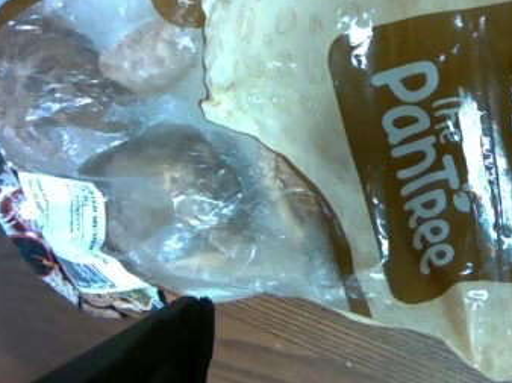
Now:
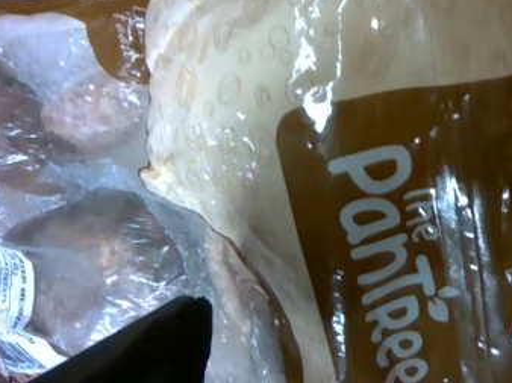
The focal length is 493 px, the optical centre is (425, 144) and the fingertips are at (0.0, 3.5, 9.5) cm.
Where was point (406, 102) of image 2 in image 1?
[433, 24]
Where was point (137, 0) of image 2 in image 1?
out of view
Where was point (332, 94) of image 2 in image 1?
[373, 20]
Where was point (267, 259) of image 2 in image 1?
[318, 165]
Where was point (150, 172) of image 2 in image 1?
[210, 102]
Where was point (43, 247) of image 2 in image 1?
[113, 177]
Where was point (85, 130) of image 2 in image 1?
[142, 74]
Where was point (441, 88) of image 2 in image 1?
[462, 11]
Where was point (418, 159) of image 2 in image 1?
[444, 73]
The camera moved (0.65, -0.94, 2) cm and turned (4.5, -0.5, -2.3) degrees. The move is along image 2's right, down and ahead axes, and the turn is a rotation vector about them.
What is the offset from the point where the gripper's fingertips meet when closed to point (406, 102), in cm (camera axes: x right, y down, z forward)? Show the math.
Match in image 1: (433, 24)
Lens distortion: small
Corrected for the turn = (433, 24) rotated by (-4.5, 0.5, 2.3) degrees = (441, 65)
Disparity in y = 65 − 102 = -37 px
Pixels from centre = 65 − 144 = -79 px
Depth = (focal length × move down − pixels from centre × move ahead) / disparity = (493 × (-0.94) − (-79) × 2) / (-37) = (-463.42 − (-158)) / (-37) = -305.42 / (-37) = 8.3 cm
Right of the camera = (x − centre x) × depth / focal length = (406 − 425) × 8.3 / 493 = -0.3 cm
Down from the camera = (y − centre y) × depth / focal length = (102 − 144) × 8.3 / 493 = -0.7 cm
From the fingertips = (right, down, depth) − fingertips = (-0.3, -0.7, 8.3) − (0.0, 3.5, 9.5) = (-0.3, -4.2, -1.2) cm
Between the fingers? no
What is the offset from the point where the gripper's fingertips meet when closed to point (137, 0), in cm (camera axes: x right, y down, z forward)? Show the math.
Match in image 1: out of view, so can't triangulate
Estimated depth ≈ 10.3 cm
Right of the camera = (x − centre x) × depth / focal length = (137 − 425) × 10.3 / 493 = -6.0 cm
Down from the camera = (y − centre y) × depth / focal length = (0 − 144) × 10.3 / 493 = -3.0 cm
From the fingertips = (right, down, depth) − fingertips = (-6.0, -3.0, 10.3) − (0.0, 3.5, 9.5) = (-6.0, -6.5, 0.8) cm
Between the fingers? no
